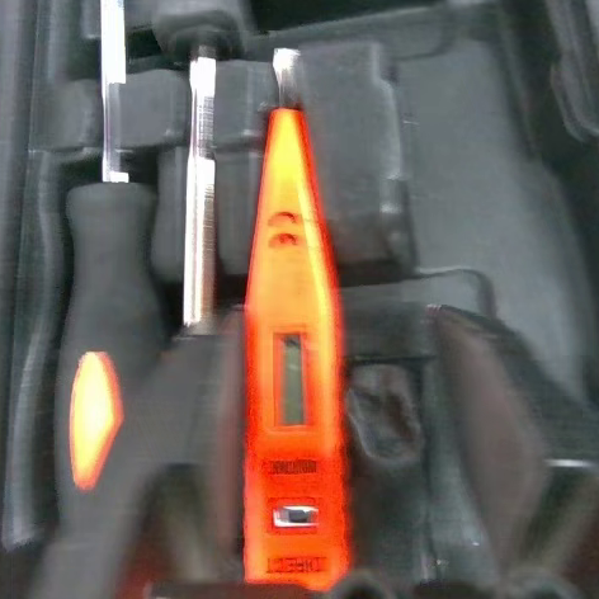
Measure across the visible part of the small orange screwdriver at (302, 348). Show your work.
Actual span ≈ 1.7 cm
Edge pixels: (248, 348), (342, 348)
Span in pixels = 342 − 248 = 94 px
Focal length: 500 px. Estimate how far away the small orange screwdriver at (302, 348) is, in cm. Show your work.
Distance from the camera = focal length × actual span / span in pixels = 500 × 1.7 / 94 = 9.0 cm
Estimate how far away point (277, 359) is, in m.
0.09
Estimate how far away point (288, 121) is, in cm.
10.5
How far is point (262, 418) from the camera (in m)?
0.09
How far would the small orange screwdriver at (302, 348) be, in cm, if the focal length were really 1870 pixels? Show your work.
Distance from the camera = focal length × actual span / span in pixels = 1870 × 1.7 / 94 = 33.8 cm
